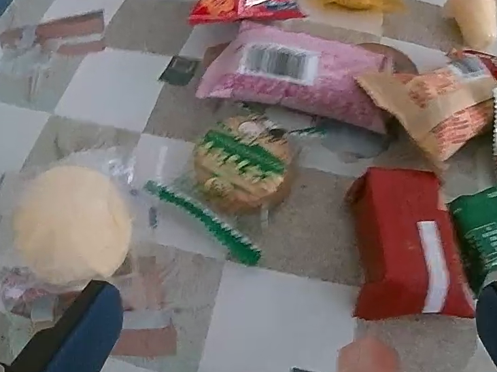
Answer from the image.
Taking the red pack at (410,260) as the fixed target, in which direction, right or left, must the pink pack at (274,66) travel within the frame? right
Is the red pack at (410,260) too wide for the fingers, given they open to 2.8 centimetres? yep
To drag the red pack at (410,260) across to the pink pack at (274,66), does it go up or down in the image? up
